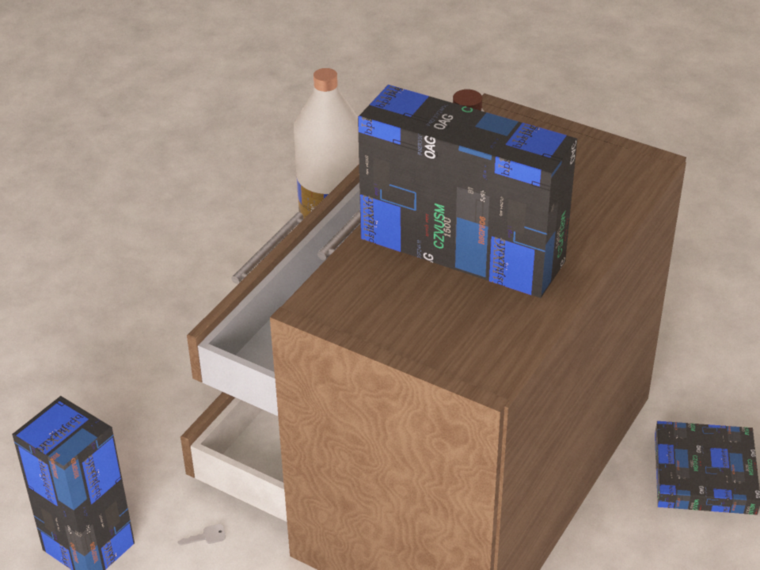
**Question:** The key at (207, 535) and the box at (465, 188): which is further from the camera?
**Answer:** the key

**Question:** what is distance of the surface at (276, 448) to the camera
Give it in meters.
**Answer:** approx. 1.73 m

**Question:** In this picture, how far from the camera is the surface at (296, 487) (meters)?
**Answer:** approx. 1.55 m

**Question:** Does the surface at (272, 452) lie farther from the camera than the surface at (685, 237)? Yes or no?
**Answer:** no

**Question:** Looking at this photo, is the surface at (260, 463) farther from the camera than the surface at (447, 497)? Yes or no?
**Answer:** yes

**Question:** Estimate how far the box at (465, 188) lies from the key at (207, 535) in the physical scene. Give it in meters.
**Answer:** approx. 0.55 m

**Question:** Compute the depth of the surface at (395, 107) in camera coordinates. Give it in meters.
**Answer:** approx. 1.39 m

